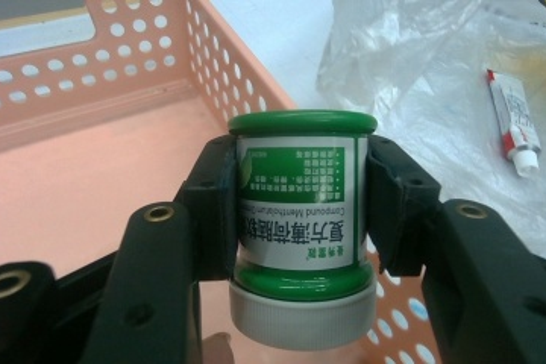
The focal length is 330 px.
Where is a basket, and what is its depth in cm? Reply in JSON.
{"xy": [73, 114], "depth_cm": 24.4}
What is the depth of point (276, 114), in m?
0.086
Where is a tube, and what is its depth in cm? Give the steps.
Position in the image: (514, 125)
Endpoints: (500, 125), (529, 118)
Size in the image = sqrt((529 - 500)^2 + (125 - 118)^2) = 30 px
Physical size: about 2.3 cm
Distance = focal length * physical size / size in the image = 330 * 2.3 / 30 = 25.3 cm
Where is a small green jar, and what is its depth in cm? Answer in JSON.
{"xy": [301, 128], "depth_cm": 8.5}
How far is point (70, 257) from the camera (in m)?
0.187
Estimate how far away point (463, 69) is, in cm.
32.3
